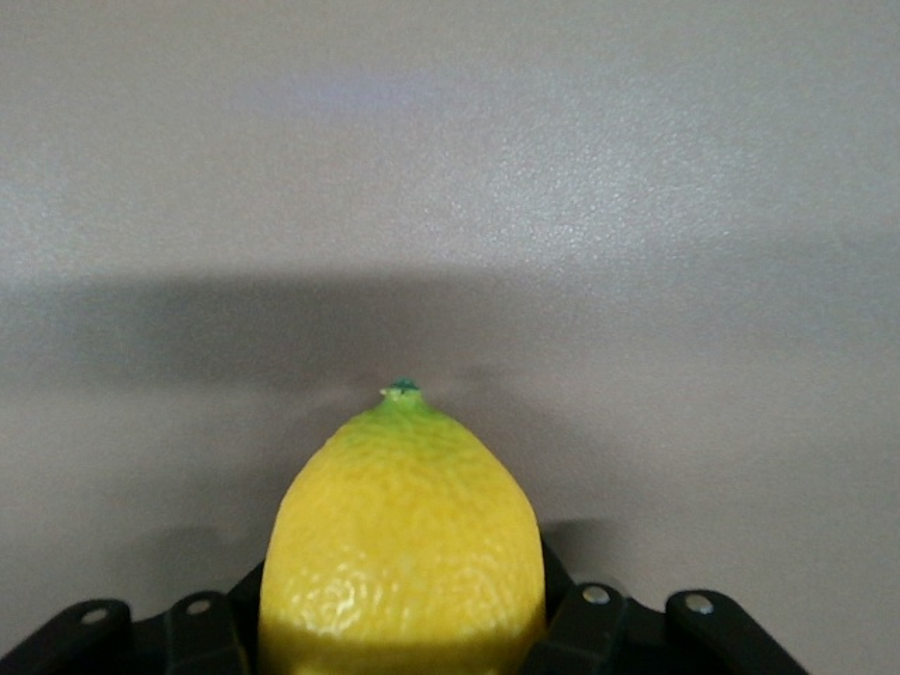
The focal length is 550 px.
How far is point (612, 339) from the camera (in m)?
0.141
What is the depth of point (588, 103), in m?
0.133
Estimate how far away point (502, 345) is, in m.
0.141
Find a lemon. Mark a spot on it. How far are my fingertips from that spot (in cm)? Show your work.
Where the fingertips would meet: pixel (417, 537), depth ≈ 16.4 cm
Lemon: pixel (404, 568), depth ≈ 9.4 cm
Ahead = object depth − fingertip depth = 9.4 − 16.4 = -7.0 cm
Right of the fingertips ≈ 0.2 cm
Down from the fingertips ≈ -2.0 cm
Distance = √(ahead² + right² + down²) = √((-7.0)² + 0.2² + (-2.0)²) = 7.3 cm
